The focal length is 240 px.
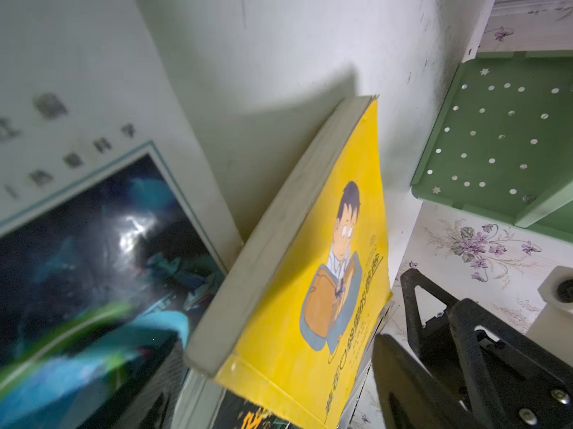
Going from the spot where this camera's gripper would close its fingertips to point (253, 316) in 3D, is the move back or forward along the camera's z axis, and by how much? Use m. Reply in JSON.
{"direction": "back", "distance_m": 0.018}

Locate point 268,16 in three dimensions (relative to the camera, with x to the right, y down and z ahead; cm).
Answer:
(-0.6, -6.6, 8.5)

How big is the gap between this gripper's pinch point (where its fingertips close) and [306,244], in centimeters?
4.0

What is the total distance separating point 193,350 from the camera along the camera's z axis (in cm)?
7.0

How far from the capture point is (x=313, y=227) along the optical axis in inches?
3.99

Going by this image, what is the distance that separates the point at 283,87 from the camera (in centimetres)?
10.1

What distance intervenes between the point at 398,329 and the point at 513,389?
49.8 centimetres

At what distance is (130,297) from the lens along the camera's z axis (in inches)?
2.88

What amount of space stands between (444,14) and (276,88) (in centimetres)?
24.4

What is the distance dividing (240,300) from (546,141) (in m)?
0.389

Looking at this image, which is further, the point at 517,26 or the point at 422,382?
the point at 517,26

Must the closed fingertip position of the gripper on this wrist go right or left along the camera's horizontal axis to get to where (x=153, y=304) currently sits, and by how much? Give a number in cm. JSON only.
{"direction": "left", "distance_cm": 4.1}

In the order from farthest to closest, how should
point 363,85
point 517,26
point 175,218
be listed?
1. point 517,26
2. point 363,85
3. point 175,218

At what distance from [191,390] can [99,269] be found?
6.9cm

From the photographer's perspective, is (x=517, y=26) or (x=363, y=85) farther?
(x=517, y=26)

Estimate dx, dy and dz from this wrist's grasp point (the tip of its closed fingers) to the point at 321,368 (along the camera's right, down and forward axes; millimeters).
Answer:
(24, 36, 52)

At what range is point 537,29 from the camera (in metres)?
0.427

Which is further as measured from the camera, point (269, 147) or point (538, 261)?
point (538, 261)

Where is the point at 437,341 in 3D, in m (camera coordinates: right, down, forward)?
(0.142, 0.112, 0.233)

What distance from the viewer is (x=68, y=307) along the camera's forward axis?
62 mm

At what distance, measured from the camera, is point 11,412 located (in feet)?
0.200

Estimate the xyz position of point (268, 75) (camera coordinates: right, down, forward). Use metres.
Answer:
(-0.007, -0.051, 0.093)

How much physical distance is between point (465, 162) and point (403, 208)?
0.301 feet

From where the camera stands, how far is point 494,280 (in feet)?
1.622

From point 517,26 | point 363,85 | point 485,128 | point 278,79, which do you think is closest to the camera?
point 278,79

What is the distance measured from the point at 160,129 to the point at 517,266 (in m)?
0.635

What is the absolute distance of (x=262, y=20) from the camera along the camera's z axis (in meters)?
0.083
